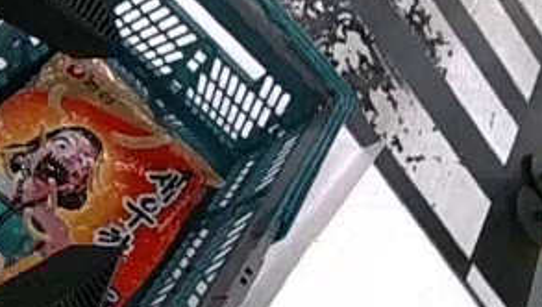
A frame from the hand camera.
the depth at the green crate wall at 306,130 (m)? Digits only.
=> 0.28
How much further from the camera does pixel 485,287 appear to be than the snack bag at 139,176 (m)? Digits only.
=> 1.55
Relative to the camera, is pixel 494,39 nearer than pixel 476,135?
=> No
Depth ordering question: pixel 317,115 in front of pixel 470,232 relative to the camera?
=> Yes
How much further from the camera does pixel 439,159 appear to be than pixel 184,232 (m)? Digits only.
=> 1.59
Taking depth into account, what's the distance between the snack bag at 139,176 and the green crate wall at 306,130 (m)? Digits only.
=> 0.13
